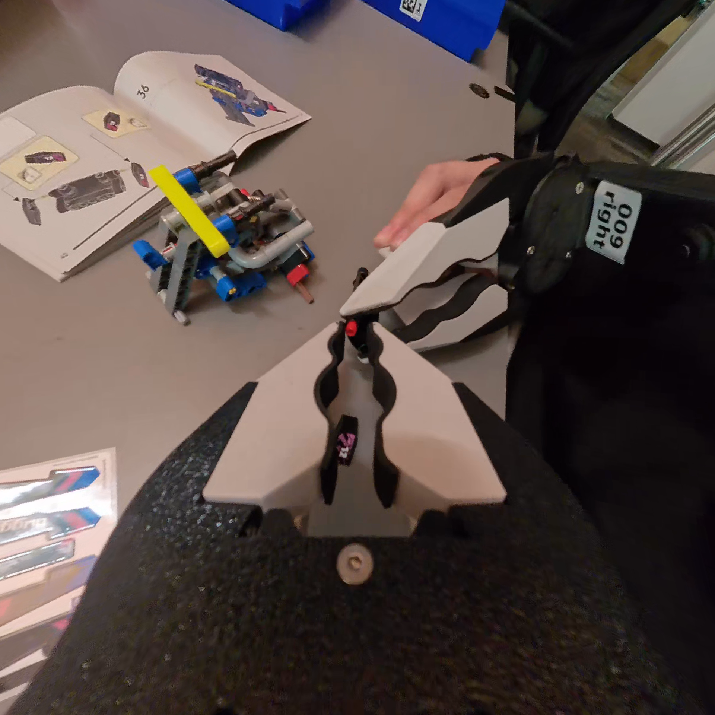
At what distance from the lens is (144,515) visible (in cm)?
6.0

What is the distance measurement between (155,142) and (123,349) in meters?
0.15

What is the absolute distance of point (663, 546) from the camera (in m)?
0.16

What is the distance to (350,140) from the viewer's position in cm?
30.3

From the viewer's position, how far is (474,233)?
15.2 cm

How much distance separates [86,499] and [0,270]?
133 mm

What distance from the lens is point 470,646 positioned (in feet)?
0.14

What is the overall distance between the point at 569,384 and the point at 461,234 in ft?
0.54

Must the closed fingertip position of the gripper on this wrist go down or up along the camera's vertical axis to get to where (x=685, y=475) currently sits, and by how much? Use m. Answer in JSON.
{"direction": "down", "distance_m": 0.079}

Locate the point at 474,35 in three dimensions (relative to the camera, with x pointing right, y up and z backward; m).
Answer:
(0.206, 0.569, -0.529)

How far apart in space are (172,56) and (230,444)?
33.9 cm

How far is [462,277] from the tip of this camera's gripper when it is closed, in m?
0.10

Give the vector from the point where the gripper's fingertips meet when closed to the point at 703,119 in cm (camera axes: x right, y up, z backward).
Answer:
(291.2, 199.1, -237.4)

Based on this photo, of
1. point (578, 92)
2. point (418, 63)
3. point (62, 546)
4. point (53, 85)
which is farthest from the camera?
point (578, 92)

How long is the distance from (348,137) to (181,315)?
0.26 m

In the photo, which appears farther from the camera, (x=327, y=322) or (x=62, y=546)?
(x=327, y=322)

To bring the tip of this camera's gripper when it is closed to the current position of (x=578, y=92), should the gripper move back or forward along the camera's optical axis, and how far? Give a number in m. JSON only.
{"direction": "forward", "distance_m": 0.647}

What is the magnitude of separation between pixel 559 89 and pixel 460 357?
1.02 m

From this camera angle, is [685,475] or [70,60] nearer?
[685,475]

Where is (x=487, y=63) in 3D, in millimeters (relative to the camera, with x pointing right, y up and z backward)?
(259, 586, -598)

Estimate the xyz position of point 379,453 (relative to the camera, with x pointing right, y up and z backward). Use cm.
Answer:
(0.6, -2.4, -7.7)

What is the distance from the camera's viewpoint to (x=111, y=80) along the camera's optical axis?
0.787 ft

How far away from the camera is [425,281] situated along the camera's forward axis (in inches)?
5.96

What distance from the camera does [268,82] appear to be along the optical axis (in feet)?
0.99

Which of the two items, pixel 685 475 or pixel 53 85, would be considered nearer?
pixel 685 475

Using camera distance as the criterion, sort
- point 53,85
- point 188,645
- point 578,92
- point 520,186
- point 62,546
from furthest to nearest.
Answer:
point 578,92, point 53,85, point 520,186, point 62,546, point 188,645

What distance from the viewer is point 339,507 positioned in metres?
0.16
